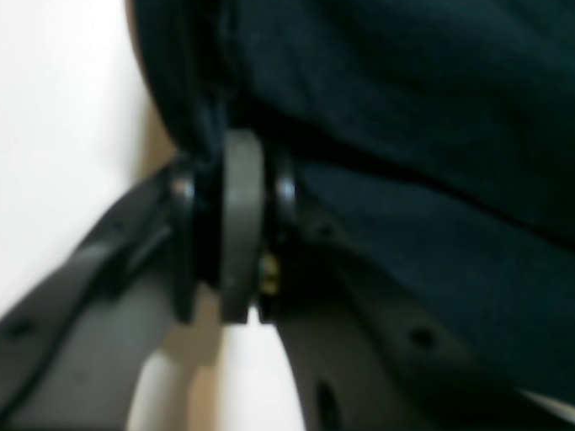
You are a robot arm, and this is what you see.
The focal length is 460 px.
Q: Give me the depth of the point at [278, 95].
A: 12.3 centimeters
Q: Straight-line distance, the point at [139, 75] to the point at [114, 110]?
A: 1.1 centimeters
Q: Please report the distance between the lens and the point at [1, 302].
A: 10.8 centimeters
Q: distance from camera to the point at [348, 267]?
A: 8.0 centimeters
